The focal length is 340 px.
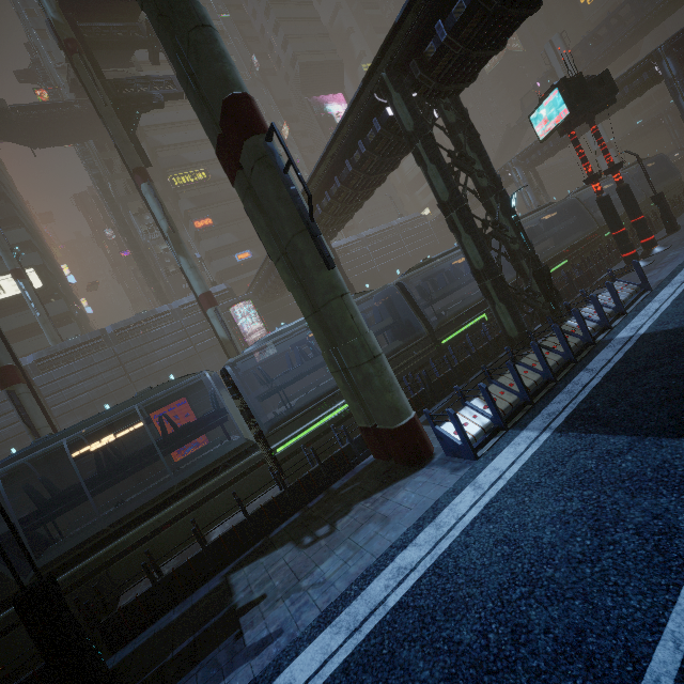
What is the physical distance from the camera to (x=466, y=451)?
7820mm

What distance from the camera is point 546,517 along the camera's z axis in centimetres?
527

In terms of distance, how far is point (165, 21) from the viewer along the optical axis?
30.3ft

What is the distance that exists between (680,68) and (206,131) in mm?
37612

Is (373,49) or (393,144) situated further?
(373,49)

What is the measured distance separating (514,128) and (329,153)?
197 feet

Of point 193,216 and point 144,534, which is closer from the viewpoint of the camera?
point 144,534

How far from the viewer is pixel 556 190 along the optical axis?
65.5 metres

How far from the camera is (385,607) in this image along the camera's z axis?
516cm

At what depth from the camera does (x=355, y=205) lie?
67.7 ft

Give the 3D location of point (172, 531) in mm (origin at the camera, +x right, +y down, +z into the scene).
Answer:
(-4733, 5300, 9555)

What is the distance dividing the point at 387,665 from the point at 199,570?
604 centimetres

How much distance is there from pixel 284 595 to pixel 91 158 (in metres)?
56.2

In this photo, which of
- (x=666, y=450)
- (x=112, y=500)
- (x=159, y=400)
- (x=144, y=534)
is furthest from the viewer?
(x=159, y=400)

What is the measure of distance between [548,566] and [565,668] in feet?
4.02

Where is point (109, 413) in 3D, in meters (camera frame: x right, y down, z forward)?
(-7.01, 2.14, 10.32)

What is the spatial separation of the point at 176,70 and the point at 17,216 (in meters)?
43.9

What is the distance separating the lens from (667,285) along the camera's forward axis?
40.3ft

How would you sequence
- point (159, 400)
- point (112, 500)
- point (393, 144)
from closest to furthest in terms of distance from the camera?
point (112, 500) → point (393, 144) → point (159, 400)

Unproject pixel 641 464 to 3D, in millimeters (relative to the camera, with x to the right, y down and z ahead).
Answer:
(4681, 1911, 5340)

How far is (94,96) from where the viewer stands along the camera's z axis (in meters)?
21.7

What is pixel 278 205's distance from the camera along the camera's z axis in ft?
27.4

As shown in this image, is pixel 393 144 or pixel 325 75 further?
pixel 325 75
